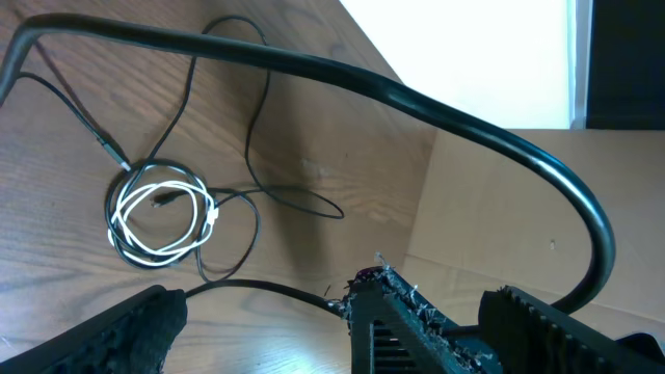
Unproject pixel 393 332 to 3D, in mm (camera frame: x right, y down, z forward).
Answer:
(23, 58, 133)

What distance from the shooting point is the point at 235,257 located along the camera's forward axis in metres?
0.517

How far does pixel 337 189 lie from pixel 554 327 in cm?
62.8

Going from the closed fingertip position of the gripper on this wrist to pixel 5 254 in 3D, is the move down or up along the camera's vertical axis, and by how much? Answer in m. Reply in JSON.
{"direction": "down", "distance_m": 0.028}

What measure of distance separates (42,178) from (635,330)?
1.020 meters

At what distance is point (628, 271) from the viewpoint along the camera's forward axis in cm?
71.8

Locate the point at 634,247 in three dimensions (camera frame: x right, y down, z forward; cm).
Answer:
(64.8, 13.1, 72.2)

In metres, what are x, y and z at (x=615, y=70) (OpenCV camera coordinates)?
(0.559, -0.234, 0.665)

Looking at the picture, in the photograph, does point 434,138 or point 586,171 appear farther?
point 434,138

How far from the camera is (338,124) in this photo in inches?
26.44

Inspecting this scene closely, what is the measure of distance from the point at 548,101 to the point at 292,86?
60.0 centimetres

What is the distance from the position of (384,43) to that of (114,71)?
0.529m

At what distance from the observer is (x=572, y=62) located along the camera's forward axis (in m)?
0.633

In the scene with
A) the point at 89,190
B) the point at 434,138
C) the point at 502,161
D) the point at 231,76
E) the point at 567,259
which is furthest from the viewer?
the point at 434,138

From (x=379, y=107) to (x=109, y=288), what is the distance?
621mm

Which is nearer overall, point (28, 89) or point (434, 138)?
point (28, 89)

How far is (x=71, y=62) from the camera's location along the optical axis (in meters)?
0.327

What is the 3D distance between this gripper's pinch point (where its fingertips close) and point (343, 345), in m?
0.790

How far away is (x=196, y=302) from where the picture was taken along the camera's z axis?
0.474 m

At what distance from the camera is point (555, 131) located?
0.875m

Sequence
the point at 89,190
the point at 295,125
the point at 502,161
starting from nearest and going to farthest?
the point at 89,190, the point at 295,125, the point at 502,161

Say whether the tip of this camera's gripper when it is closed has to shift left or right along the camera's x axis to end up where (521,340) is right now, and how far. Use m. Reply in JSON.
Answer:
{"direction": "right", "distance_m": 0.045}

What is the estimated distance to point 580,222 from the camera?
2.591 ft

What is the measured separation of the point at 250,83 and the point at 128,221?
25.0cm

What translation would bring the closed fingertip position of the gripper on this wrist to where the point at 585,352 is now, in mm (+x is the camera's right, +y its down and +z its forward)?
(48, -2, -32)

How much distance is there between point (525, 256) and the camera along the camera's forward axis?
0.837 metres

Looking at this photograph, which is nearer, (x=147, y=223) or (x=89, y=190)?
(x=89, y=190)
